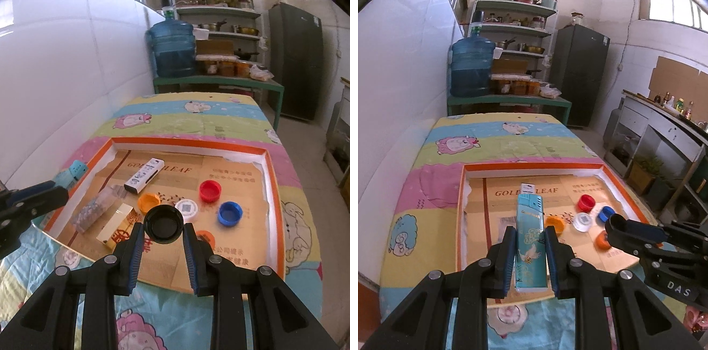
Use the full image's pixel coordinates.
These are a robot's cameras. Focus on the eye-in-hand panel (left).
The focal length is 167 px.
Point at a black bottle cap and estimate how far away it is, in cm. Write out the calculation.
Pixel: (164, 222)
Opposite edges: (163, 204), (163, 244)
Size in the image = 244 - 204 = 40 px
Real size ≈ 3.0 cm
Distance = focal length × real size / size in the image = 167 × 3.0 / 40 = 12.5 cm
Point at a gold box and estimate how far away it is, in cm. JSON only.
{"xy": [115, 226], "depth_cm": 18.9}
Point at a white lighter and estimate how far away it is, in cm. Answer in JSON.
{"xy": [145, 176], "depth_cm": 24.6}
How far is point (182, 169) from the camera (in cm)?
26.8
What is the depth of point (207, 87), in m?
1.364
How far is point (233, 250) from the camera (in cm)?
16.7
